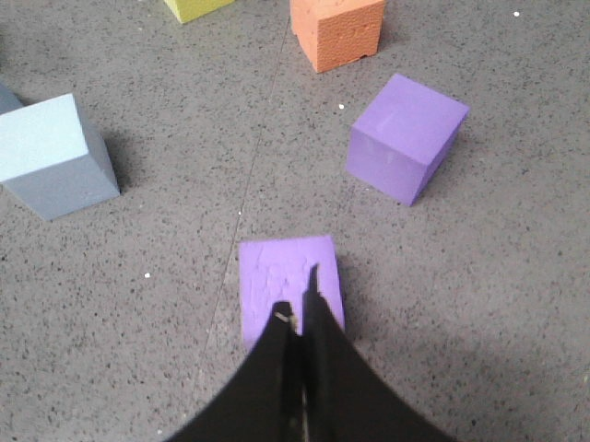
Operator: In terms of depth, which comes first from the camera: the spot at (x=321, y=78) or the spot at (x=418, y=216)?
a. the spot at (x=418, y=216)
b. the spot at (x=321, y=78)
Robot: a.
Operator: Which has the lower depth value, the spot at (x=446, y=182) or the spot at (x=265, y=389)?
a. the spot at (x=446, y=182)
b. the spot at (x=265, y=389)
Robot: b.
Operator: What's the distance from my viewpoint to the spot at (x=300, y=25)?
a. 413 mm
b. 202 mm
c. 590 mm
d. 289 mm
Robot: a.
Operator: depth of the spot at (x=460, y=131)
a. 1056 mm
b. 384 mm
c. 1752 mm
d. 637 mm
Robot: b.
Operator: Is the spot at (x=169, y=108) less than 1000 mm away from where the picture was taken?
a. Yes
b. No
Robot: a.
